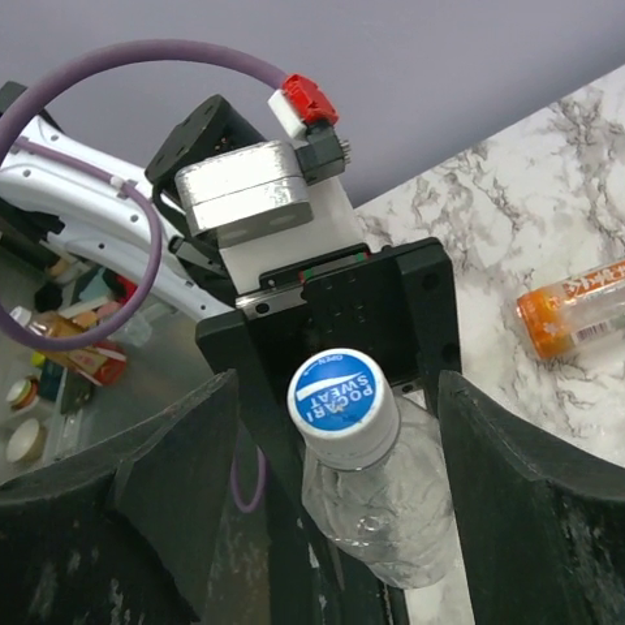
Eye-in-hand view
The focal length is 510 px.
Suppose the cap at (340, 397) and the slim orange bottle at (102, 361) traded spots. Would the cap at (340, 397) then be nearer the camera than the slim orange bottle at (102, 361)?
no
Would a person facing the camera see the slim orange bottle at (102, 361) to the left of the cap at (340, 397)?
no
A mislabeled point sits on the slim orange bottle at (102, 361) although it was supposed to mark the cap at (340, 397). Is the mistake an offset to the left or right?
left
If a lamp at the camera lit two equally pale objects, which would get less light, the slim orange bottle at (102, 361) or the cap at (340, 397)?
the slim orange bottle
